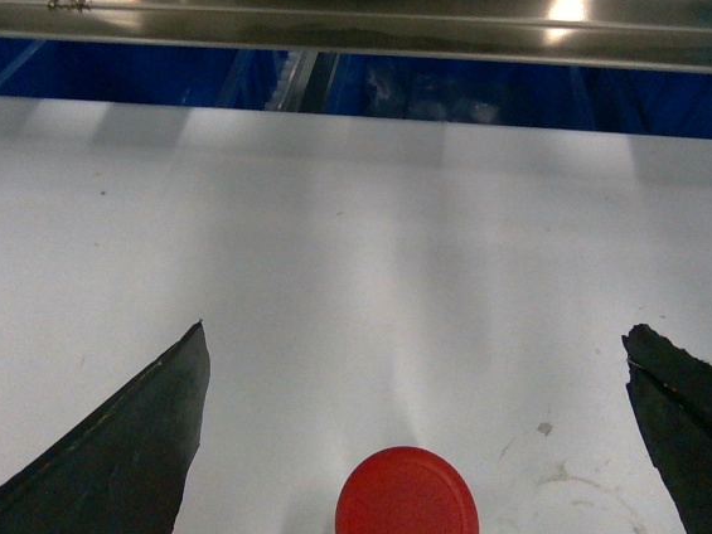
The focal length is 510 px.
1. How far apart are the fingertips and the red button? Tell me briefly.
The distance from the fingertips to the red button is 2.3 inches.
